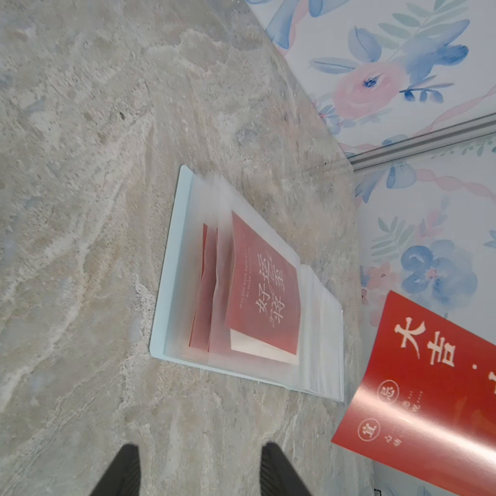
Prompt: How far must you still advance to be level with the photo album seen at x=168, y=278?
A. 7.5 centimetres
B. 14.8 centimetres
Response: B. 14.8 centimetres

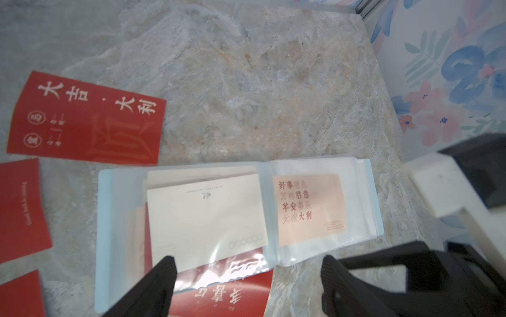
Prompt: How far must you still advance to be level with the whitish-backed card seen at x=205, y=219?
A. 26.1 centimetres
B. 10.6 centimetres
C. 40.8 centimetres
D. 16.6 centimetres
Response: B. 10.6 centimetres

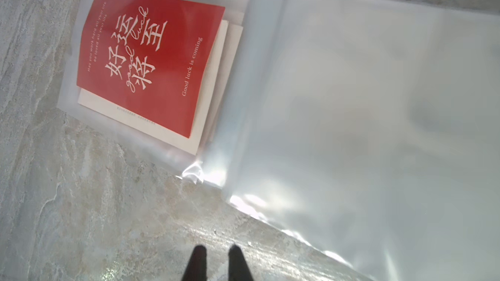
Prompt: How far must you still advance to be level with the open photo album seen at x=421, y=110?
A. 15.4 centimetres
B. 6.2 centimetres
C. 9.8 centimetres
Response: B. 6.2 centimetres

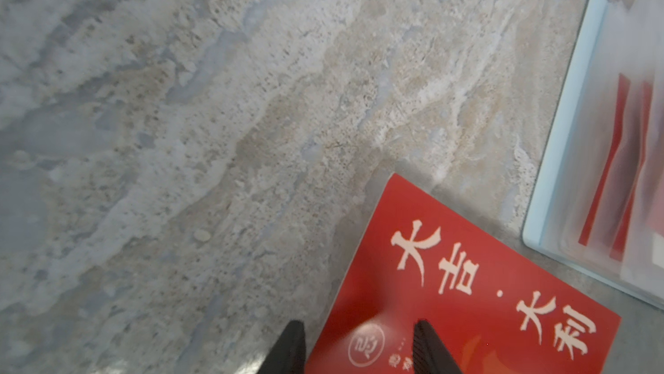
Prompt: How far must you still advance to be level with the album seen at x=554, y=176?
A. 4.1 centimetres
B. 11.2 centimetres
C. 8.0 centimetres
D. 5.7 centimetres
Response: C. 8.0 centimetres

